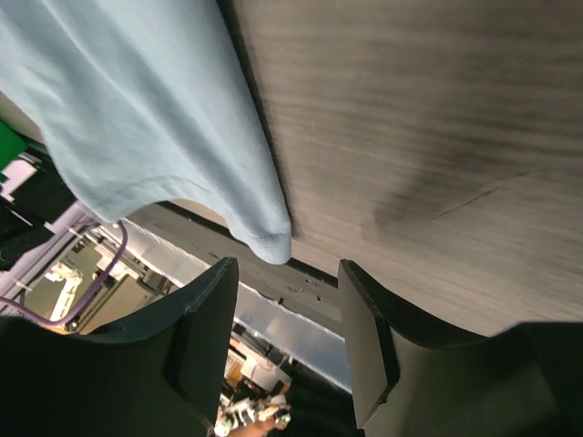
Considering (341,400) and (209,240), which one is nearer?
(209,240)

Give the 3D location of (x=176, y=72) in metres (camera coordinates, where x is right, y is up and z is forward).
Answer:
(-0.038, 0.048, 0.116)

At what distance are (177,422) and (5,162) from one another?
0.55m

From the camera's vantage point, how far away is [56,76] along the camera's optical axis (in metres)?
0.15

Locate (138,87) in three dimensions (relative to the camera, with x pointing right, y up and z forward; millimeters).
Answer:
(-58, 49, 133)

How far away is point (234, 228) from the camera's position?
0.654ft

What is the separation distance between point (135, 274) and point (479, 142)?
1.64 metres

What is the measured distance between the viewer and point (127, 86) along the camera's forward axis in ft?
0.44

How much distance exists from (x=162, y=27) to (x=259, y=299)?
34.7 centimetres

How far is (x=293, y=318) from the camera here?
1.276 feet

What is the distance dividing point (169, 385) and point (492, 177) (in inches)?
3.48

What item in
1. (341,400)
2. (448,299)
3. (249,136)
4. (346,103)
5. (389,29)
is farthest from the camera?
(341,400)

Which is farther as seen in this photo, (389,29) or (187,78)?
(187,78)

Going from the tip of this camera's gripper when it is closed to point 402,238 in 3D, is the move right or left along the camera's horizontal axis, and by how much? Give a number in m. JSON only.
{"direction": "right", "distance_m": 0.046}

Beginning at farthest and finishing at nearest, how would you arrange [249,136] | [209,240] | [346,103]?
[209,240]
[249,136]
[346,103]

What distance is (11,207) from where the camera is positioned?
0.44 metres

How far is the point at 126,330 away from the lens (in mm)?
68

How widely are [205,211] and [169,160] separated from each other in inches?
3.17

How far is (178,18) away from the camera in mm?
98

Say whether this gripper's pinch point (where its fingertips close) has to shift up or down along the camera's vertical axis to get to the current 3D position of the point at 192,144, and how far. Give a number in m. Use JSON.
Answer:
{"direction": "up", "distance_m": 0.049}

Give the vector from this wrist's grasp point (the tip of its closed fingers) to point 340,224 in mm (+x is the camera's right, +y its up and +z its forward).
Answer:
(24, 15, 10)

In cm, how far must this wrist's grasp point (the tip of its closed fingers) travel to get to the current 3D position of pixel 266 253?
4.5

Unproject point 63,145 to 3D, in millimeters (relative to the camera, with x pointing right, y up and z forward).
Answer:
(-113, 36, 173)

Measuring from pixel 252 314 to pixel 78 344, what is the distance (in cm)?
56.6

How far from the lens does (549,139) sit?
0.07m

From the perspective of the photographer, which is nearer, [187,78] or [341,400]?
[187,78]

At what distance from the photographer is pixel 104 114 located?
0.529 feet
